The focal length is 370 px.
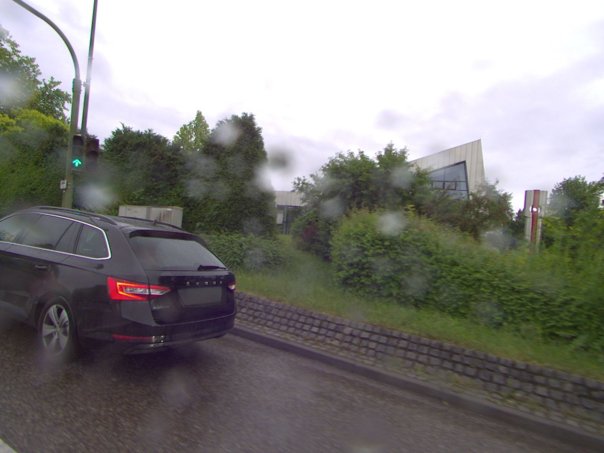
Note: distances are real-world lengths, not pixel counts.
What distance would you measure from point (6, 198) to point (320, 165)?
37.3ft

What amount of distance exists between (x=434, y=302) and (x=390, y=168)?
5.55 metres

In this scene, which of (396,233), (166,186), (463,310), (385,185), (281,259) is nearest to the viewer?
(463,310)

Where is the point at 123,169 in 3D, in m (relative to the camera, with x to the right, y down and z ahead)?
(-5.46, -1.67, 11.28)

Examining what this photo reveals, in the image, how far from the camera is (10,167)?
13.2 metres

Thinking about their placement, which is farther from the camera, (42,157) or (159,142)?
(42,157)

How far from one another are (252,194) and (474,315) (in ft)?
19.2

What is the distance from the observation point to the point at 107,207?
11.3 meters

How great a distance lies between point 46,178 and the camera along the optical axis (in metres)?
12.2

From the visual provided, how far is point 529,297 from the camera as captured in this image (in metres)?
5.87

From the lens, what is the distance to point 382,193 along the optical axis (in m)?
12.0

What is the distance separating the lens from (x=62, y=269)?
3.73m

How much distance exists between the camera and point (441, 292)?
6.75 m

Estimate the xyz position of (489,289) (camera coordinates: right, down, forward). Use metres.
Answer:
(3.13, 1.01, 6.29)

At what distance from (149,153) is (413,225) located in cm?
791

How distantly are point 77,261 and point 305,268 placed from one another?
21.6 feet

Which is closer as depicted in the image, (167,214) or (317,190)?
(167,214)

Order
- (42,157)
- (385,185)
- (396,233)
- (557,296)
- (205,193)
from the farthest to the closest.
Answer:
1. (42,157)
2. (385,185)
3. (205,193)
4. (396,233)
5. (557,296)

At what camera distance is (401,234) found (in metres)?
7.37

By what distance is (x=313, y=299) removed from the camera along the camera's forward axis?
6374 millimetres

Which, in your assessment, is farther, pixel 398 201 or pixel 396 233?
pixel 398 201

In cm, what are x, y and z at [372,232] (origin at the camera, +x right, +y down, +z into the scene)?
(137, 12, 729)

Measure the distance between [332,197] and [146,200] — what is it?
20.5 feet
